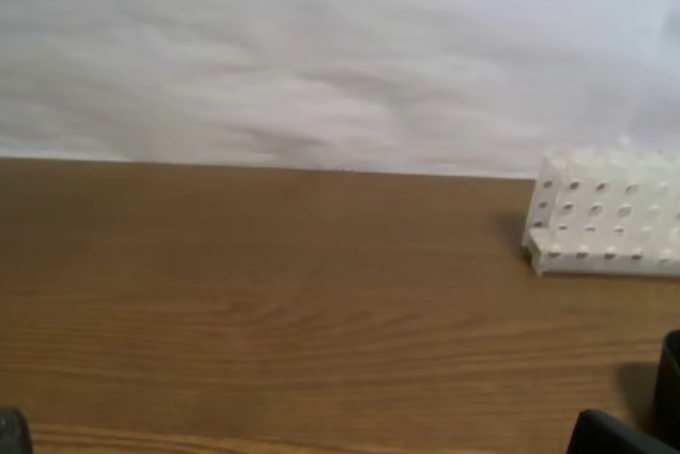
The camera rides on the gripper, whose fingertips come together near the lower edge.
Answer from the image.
What's the lateral misalignment of the white perforated rack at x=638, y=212 relative to the jaws?

right 260 mm

How far must the jaws travel forward to reach the level of the white perforated rack?

334 mm

